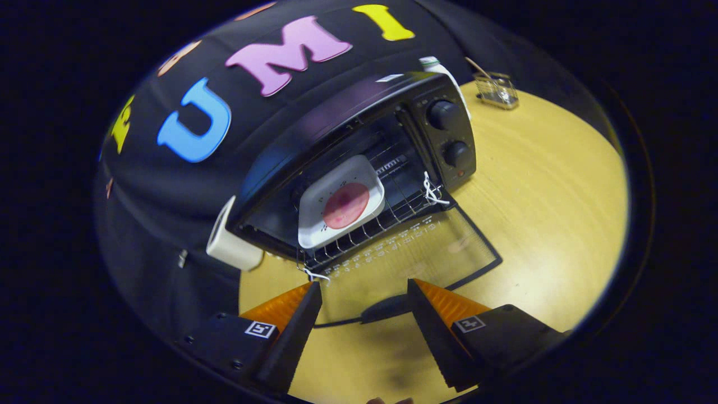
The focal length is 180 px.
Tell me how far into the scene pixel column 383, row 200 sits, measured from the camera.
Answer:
23 cm
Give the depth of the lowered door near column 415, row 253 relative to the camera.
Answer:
25 cm
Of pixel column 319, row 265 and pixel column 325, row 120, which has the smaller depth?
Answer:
pixel column 325, row 120
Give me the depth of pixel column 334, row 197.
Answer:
29 cm
